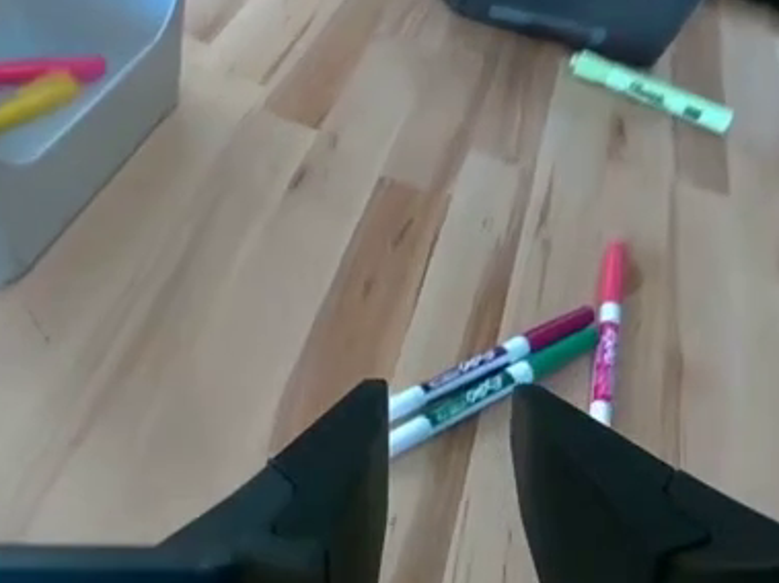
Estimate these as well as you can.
Compared with the spot now at the image centre, does the yellow marker at (52, 89) slip out of the picture earlier or later when the camera turns left?
Answer:
later
Which direction, left or right, do you sweep the yellow marker at (52, 89) to get it closer to the gripper, as the camera sees it?
Answer:
right
To slide the pink highlighter at (15, 70) toward the centre of the photo, which side of it should you push on, left or right?
Answer:
left
